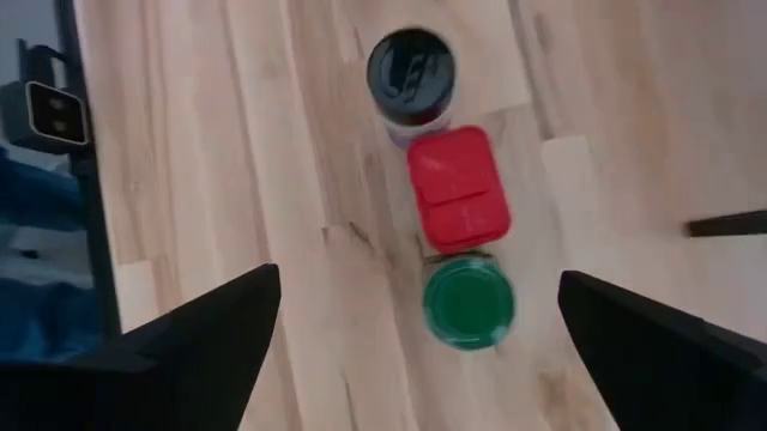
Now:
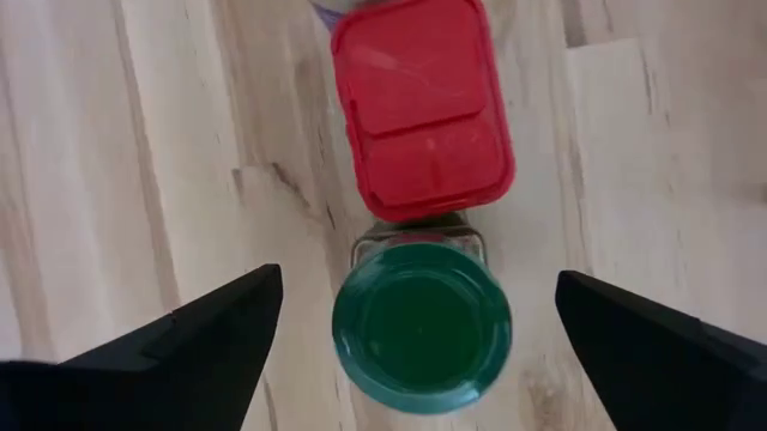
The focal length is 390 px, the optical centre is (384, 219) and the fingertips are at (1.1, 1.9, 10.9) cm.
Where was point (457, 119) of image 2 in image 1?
[478, 194]
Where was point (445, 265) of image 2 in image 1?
[479, 267]
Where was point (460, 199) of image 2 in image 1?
[483, 236]
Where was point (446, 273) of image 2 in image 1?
[479, 273]
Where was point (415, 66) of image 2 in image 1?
[453, 167]
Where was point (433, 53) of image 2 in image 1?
[462, 160]
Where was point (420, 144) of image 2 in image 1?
[459, 208]
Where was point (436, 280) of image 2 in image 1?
[474, 276]
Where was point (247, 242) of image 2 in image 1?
[333, 278]
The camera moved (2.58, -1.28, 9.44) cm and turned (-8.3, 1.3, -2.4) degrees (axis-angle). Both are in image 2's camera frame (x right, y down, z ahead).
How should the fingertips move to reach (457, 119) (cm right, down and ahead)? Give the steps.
In image 1: (478, 194)
Lens distortion: small
With the camera's turn undone = (478, 194) rotated by (8.3, -1.3, 2.4) degrees = (473, 141)
Shift in y = 141 - 119 = 22 px
Pixels from centre = 141 - 219 = -78 px
Depth = (focal length × move down - pixels from centre × move ahead) / shift = (390 × (-1.28) - (-78) × 9.44) / 22 = (-499.2 - (-736.32)) / 22 = 237.12 / 22 = 10.8 cm
Right of the camera = (x - centre x) × depth / focal length = (457 - 384) × 10.8 / 390 = 2.0 cm
Down from the camera = (y - centre y) × depth / focal length = (119 - 219) × 10.8 / 390 = -2.8 cm
Offset = (right, down, depth) - fingertips = (2.0, -2.8, 10.8) - (1.1, 1.9, 10.9) = (0.9, -4.7, -0.1) cm
Between the fingers? no
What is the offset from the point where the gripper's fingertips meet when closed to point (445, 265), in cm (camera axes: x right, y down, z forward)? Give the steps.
In image 1: (479, 267)
Lens distortion: small
With the camera's turn undone = (479, 267) rotated by (8.3, -1.3, 2.4) degrees = (468, 214)
Shift in y = 214 - 265 = -51 px
Pixels from centre = 214 - 219 = -5 px
Depth = (focal length × move down - pixels from centre × move ahead) / shift = (390 × (-1.28) - (-5) × 9.44) / (-51) = (-499.2 - (-47.2)) / (-51) = -452 / (-51) = 8.9 cm
Right of the camera = (x - centre x) × depth / focal length = (445 - 384) × 8.9 / 390 = 1.4 cm
Down from the camera = (y - centre y) × depth / focal length = (265 - 219) × 8.9 / 390 = 1.0 cm
Offset = (right, down, depth) - fingertips = (1.4, 1.0, 8.9) - (1.1, 1.9, 10.9) = (0.3, -0.9, -2.0) cm
Between the fingers? maybe
